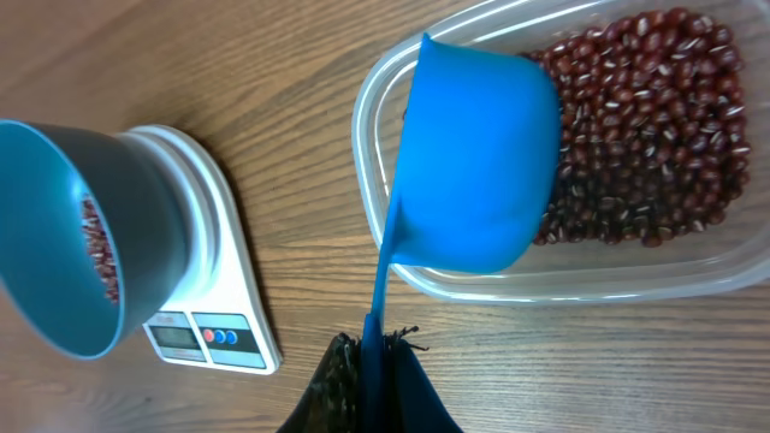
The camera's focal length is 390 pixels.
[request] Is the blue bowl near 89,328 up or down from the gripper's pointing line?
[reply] down
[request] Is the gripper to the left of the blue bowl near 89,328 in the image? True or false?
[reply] false
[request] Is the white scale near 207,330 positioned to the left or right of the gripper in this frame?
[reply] left
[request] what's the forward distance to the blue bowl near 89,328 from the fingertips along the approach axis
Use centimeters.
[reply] 16.4cm
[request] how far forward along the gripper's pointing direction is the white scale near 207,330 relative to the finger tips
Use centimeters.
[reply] 19.6cm
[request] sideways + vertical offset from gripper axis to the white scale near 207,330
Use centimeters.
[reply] left 15.5cm, down 16.3cm
